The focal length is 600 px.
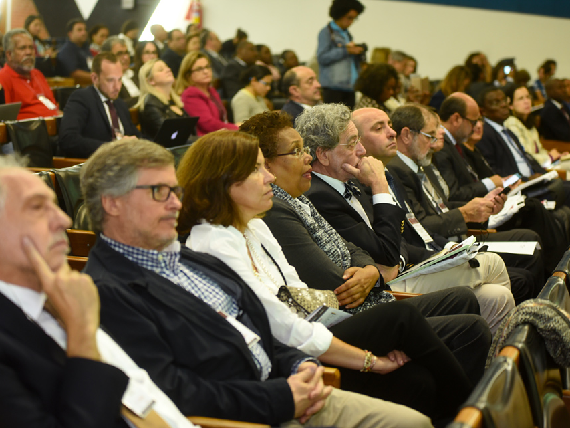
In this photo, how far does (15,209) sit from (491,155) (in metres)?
4.57

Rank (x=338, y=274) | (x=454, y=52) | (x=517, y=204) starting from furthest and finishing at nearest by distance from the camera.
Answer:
(x=454, y=52)
(x=517, y=204)
(x=338, y=274)

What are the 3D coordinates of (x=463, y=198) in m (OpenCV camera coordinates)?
(1.15, -0.10, 3.91)

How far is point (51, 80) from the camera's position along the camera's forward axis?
6703mm

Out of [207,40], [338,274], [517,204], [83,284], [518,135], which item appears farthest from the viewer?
[207,40]

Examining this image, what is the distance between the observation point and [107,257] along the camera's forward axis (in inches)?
53.6

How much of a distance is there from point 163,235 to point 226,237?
1.01 feet

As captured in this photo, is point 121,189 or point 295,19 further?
point 295,19

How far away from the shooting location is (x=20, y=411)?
0.99 metres

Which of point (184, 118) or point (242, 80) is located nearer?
point (184, 118)

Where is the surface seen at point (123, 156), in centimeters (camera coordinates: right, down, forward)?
(-36, -13, 136)

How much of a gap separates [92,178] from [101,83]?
3.05 m

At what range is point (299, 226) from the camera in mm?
2116

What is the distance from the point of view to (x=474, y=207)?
10.8 feet

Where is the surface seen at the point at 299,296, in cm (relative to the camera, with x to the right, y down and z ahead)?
(4, 24, 178)

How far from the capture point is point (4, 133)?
3.32 m

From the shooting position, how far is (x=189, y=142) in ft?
14.7

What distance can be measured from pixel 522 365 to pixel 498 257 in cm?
139

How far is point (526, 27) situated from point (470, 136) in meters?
8.00

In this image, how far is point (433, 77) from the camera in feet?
39.2

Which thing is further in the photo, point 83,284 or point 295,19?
point 295,19

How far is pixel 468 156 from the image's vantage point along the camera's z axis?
180 inches

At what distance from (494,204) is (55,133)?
2754 mm
